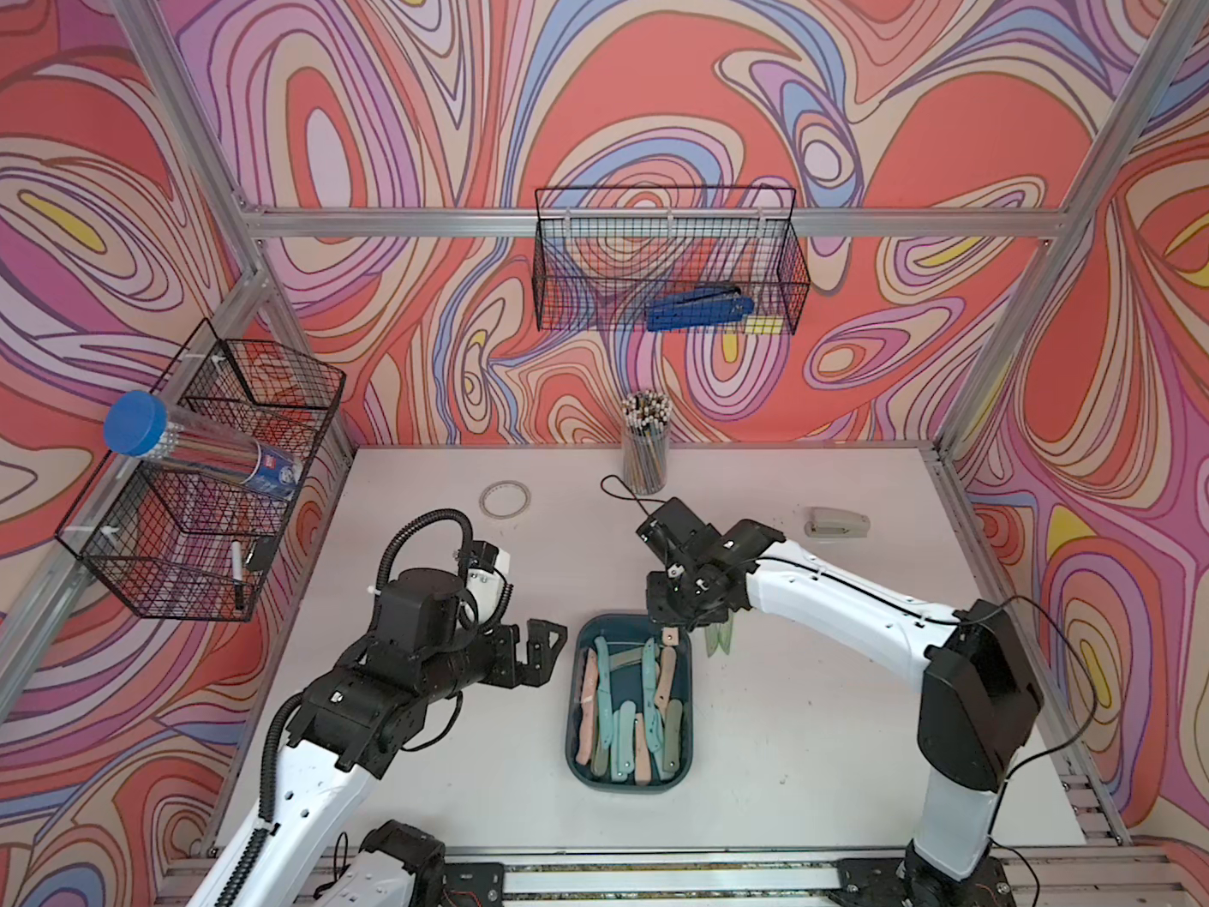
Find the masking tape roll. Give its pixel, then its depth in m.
(529, 499), 1.147 m
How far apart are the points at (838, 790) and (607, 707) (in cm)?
32.7
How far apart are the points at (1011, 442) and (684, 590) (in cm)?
72.6
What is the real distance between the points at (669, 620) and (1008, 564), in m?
0.695
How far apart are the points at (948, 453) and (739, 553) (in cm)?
86.0
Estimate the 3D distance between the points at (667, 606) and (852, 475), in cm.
59.4
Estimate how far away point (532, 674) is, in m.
0.640
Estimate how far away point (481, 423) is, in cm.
122.1
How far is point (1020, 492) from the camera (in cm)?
104.9
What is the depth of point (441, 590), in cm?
54.4
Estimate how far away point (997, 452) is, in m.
1.118
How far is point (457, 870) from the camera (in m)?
0.769
